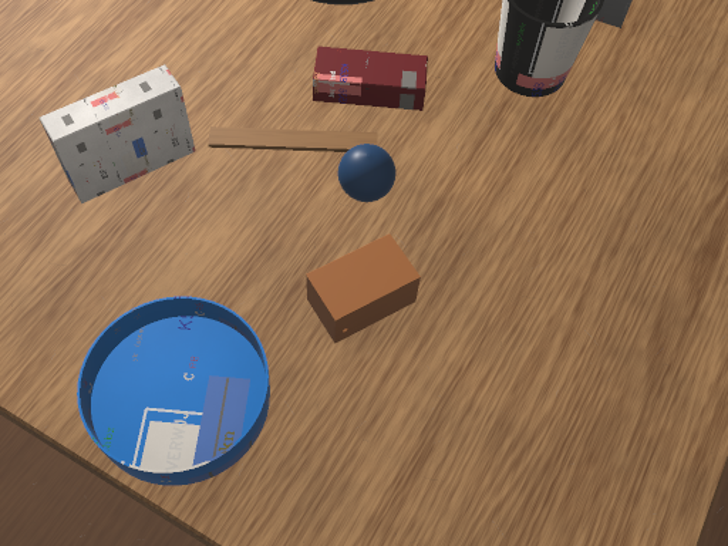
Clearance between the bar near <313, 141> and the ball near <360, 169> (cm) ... 2 centimeters
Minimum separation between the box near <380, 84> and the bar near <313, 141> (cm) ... 3 centimeters
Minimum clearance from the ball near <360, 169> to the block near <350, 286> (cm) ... 4 centimeters
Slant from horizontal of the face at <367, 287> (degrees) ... 0°
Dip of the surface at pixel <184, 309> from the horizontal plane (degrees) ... 87°
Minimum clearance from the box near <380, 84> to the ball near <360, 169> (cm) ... 6 centimeters
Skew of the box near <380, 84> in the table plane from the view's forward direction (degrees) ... 89°
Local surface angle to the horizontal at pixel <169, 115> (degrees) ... 90°
